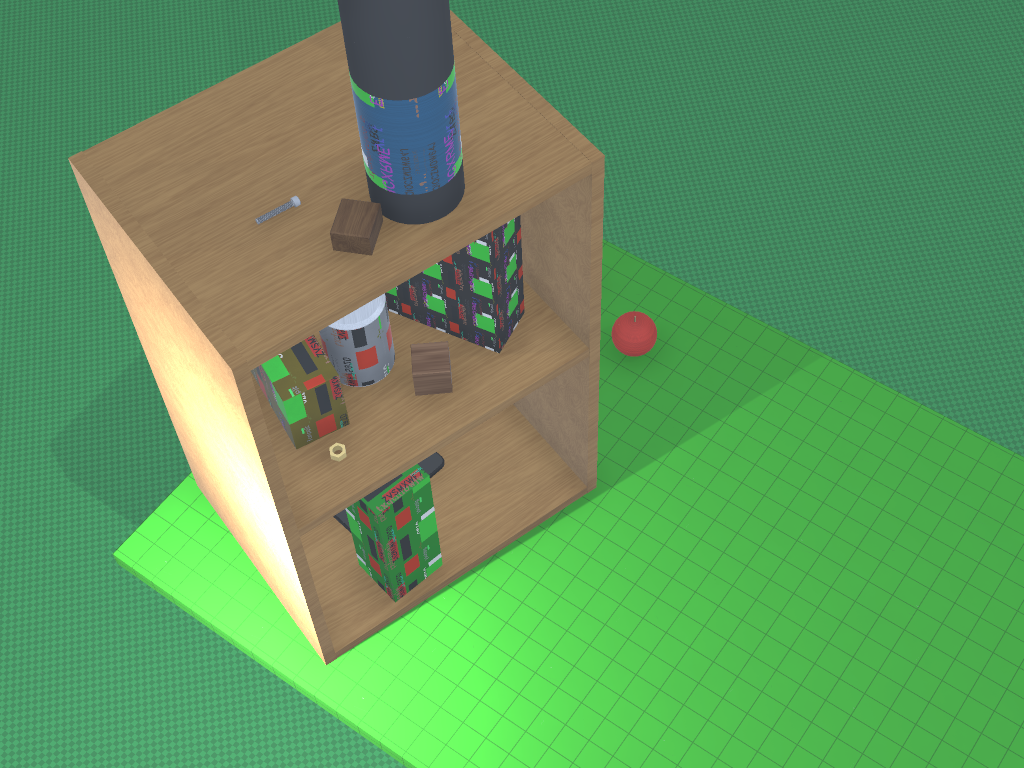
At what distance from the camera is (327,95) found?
146.9 cm

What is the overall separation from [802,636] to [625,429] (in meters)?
0.350

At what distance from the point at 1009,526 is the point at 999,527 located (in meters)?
0.012

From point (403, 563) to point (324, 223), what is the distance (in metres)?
0.518

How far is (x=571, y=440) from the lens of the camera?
1848mm

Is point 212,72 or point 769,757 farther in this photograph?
point 212,72

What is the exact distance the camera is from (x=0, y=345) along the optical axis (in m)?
2.959

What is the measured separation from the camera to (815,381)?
78.13 inches

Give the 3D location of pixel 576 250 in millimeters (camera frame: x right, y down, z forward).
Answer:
(65, -135, 1541)

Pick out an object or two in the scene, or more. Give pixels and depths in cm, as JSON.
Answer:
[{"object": "box", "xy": [397, 533], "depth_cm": 169.6}, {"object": "cube", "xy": [431, 368], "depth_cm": 159.1}]

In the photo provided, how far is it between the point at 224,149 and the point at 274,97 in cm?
7.8

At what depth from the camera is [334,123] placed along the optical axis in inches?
56.99

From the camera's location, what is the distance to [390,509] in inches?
64.91

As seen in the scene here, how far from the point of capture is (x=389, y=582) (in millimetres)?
1770

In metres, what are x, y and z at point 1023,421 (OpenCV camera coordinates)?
(0.932, 0.068, 2.783)

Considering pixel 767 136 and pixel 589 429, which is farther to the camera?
pixel 767 136

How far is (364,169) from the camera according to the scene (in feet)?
4.635

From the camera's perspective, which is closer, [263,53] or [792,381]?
[792,381]
